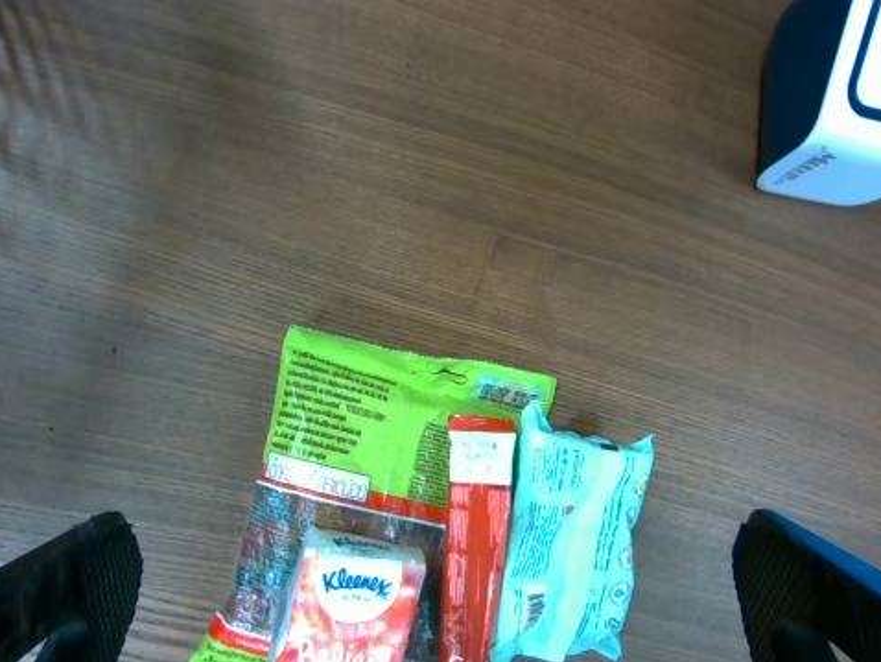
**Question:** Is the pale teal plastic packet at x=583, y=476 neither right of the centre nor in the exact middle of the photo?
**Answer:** no

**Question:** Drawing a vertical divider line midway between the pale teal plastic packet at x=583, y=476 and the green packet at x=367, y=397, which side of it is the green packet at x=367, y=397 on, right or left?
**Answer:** left

